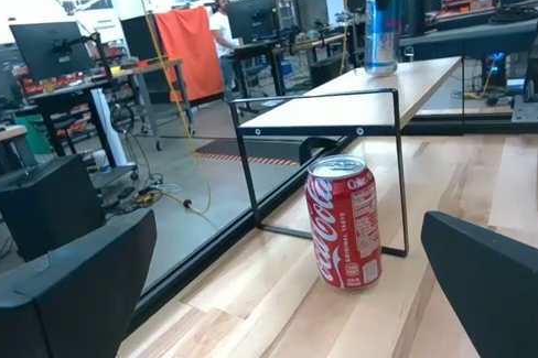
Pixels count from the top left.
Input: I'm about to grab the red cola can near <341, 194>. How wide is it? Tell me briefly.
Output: Around 5.9 cm, I'd say.
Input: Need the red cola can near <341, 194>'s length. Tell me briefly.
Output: 12.7 cm, roughly.
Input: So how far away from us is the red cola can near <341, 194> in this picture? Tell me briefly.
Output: Around 31.0 cm.
